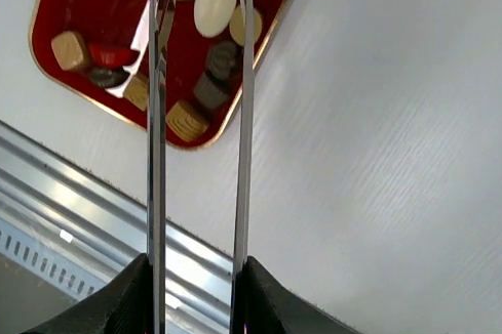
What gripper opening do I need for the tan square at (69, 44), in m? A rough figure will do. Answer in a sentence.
The estimated width of the tan square at (69, 44) is 0.03 m.

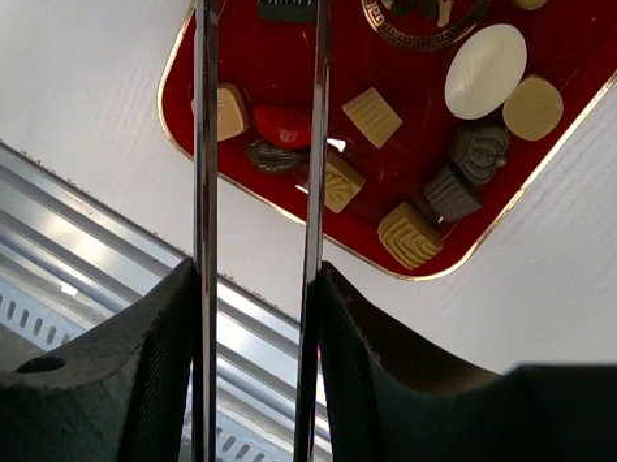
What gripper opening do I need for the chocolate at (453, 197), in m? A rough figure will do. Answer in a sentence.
The estimated width of the chocolate at (453, 197) is 0.02 m.

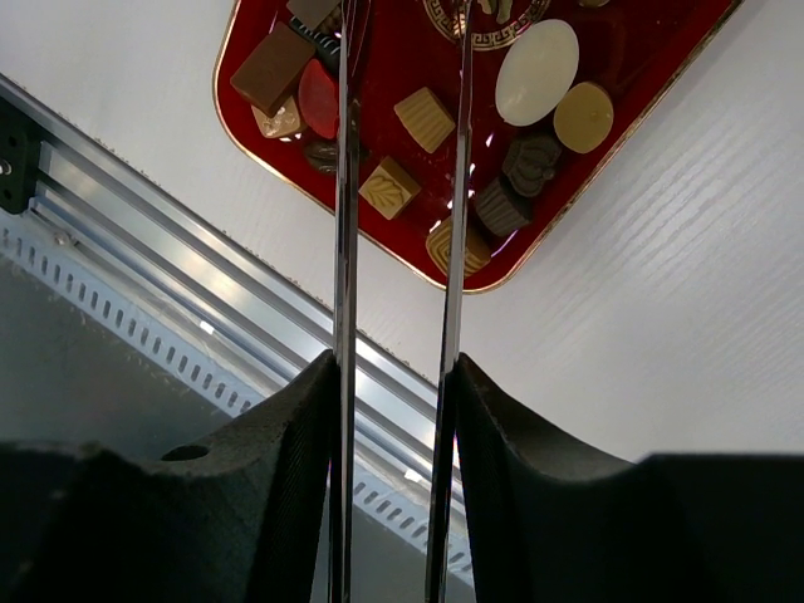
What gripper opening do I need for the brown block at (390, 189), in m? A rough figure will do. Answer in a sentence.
The estimated width of the brown block at (390, 189) is 0.02 m.

